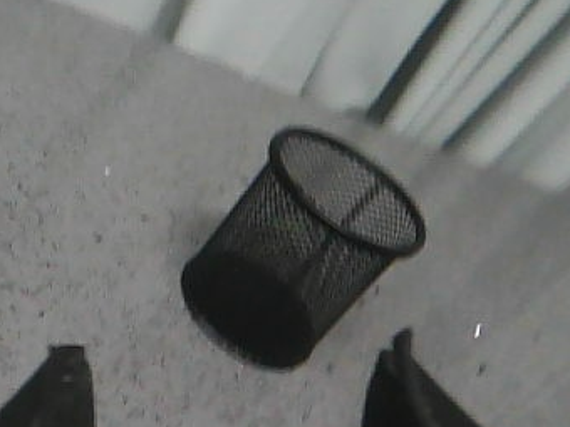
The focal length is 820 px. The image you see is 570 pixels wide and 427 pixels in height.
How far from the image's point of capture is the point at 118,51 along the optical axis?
0.58 metres

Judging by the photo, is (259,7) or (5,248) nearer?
(5,248)

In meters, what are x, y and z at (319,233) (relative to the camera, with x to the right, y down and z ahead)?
(0.016, 0.009, 0.381)

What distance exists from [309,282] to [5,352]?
141mm

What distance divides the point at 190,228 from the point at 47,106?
0.11 metres

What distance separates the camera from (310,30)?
67.3 centimetres

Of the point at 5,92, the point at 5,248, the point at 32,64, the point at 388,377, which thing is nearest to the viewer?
the point at 388,377

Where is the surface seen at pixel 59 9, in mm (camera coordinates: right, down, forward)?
(-162, -147, 579)

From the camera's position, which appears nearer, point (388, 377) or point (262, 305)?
point (388, 377)

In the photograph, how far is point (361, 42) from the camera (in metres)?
0.75

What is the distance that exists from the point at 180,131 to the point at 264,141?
8.0cm

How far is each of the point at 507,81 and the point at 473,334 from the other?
0.35 m

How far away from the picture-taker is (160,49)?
625 mm

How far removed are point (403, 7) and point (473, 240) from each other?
0.701ft

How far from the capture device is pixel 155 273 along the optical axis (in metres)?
0.42

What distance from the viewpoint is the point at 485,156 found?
86.7 centimetres

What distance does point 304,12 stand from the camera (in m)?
0.65

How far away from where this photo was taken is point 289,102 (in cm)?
68.6

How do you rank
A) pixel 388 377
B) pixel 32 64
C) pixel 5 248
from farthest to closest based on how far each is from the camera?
1. pixel 32 64
2. pixel 5 248
3. pixel 388 377

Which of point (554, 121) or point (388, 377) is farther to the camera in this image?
point (554, 121)

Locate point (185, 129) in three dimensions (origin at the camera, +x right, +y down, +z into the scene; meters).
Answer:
(-0.067, -0.057, 0.551)

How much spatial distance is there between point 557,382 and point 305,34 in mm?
323

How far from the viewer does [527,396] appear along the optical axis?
55.2 centimetres
